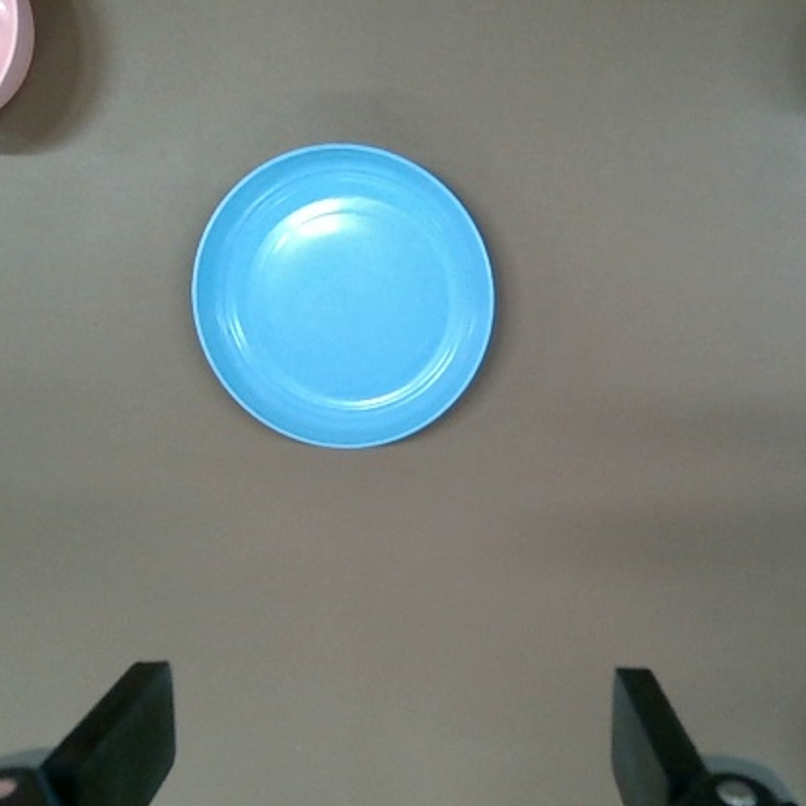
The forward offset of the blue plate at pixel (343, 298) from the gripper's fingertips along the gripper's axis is 36.0 centimetres.
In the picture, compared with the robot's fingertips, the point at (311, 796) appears lower.
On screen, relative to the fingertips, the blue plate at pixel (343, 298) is higher.
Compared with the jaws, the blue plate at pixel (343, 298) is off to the left.
